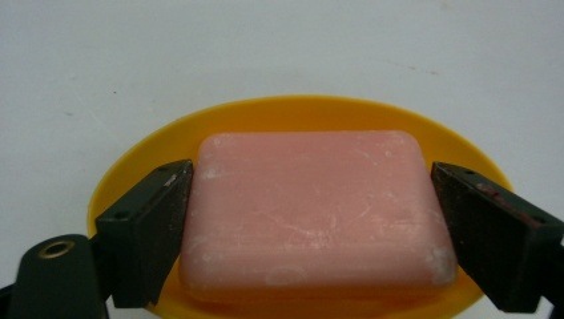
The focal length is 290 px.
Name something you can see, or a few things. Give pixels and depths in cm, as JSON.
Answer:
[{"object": "shallow yellow-orange oval plastic dish", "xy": [319, 112], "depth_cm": 10.6}]

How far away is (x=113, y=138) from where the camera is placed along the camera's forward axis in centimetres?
15.6

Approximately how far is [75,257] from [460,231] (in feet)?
0.306

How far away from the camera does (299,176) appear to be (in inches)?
3.13

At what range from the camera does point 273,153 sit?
8.3cm

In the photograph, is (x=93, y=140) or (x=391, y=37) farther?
(x=391, y=37)

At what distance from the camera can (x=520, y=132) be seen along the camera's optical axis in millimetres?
167

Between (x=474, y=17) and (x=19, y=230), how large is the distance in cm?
30.6

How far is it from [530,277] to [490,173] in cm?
2.9

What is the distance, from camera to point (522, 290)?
6.5cm

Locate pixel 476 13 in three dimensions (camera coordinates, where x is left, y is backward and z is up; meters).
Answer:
(-0.144, -0.211, 0.108)

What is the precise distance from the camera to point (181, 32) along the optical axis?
7.64 inches

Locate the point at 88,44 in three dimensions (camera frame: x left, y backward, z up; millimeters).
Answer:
(127, -187, 75)

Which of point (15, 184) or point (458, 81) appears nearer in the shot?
point (15, 184)

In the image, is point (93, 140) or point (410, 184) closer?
point (410, 184)

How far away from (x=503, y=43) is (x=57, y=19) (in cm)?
30.8

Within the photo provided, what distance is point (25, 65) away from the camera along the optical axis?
0.177 metres

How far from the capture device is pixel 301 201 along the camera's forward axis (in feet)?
0.249
